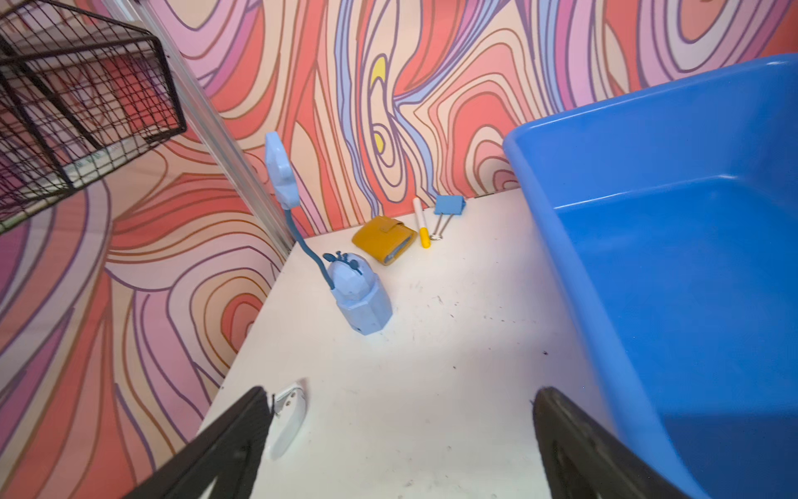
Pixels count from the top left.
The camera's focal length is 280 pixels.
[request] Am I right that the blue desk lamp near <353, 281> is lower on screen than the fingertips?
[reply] no
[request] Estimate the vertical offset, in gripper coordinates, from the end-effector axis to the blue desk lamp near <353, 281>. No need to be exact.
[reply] 89 millimeters down
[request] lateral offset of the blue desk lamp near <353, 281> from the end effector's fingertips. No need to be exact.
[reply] 53 millimeters left
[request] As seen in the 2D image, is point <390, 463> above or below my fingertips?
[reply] below
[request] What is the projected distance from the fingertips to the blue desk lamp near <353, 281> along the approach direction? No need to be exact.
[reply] 203 millimeters
